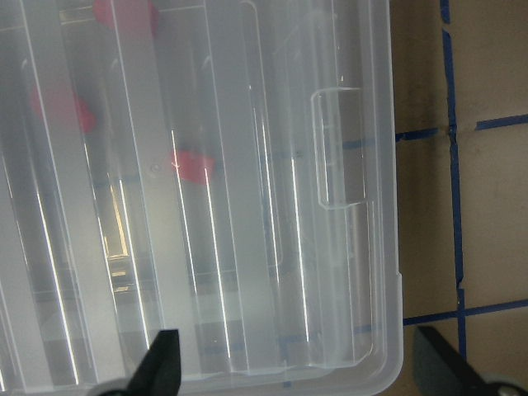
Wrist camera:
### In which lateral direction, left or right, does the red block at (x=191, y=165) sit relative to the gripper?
left

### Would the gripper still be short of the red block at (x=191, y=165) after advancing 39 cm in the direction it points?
no

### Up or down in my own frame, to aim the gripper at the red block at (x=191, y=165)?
up

